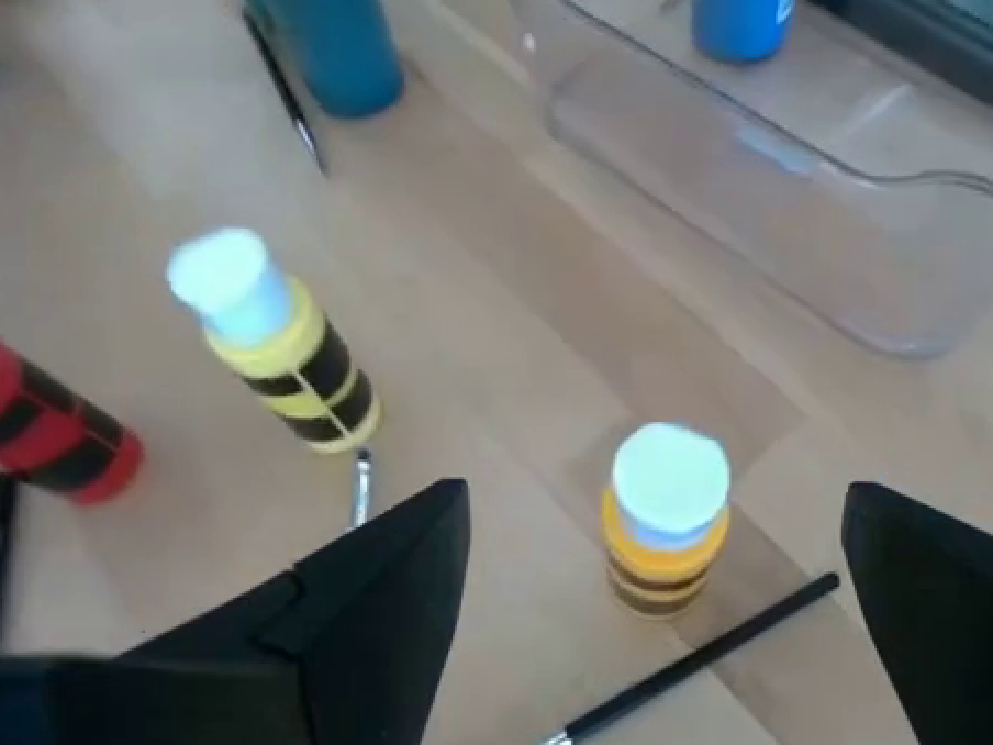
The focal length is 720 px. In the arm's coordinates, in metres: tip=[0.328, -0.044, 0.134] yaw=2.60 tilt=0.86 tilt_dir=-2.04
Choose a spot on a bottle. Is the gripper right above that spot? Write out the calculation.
Bottle: pixel (666, 519)
Spot straight below the gripper: (664, 653)
Offset right in the image ≈ 0.001 m
Offset up in the image ≈ 0.014 m
Image right, in the arm's axes = (cos(yaw), sin(yaw)) = (cos(2.60), sin(2.60)) = (-0.857, 0.516)
Image up, in the arm's axes = (-sin(yaw), cos(yaw)) = (-0.516, -0.857)
Move = offset right × image right + offset up × image up = 0.001 × (-0.857, 0.516) + 0.014 × (-0.516, -0.857) = (-0.008, -0.011) m
Goal = tip + move = (0.328, -0.044) + (-0.008, -0.011) = (0.320, -0.055) m
Distance to move = √((-0.008)² + (-0.011)²) = 0.014 m
Lined up (within 0.02 m)? 0.014 < 0.02, so yes
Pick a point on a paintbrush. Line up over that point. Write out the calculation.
Paintbrush: pixel (657, 688)
Spot straight below the gripper: (664, 653)
Offset right in the image ≈ -0.002 m
Offset up in the image ≈ -0.012 m
Image right, in the arm's axes = (cos(yaw), sin(yaw)) = (cos(2.60), sin(2.60)) = (-0.857, 0.516)
Image up, in the arm's axes = (-sin(yaw), cos(yaw)) = (-0.516, -0.857)
Move = offset right × image right + offset up × image up = -0.002 × (-0.857, 0.516) + (-0.012) × (-0.516, -0.857) = (0.008, 0.009) m
Goal = tip + move = (0.328, -0.044) + (0.008, 0.009) = (0.336, -0.035) m
Distance to move = √(0.008² + 0.009²) = 0.012 m
Lined up before moving (within 0.02 m)? 0.012 < 0.02, so yes
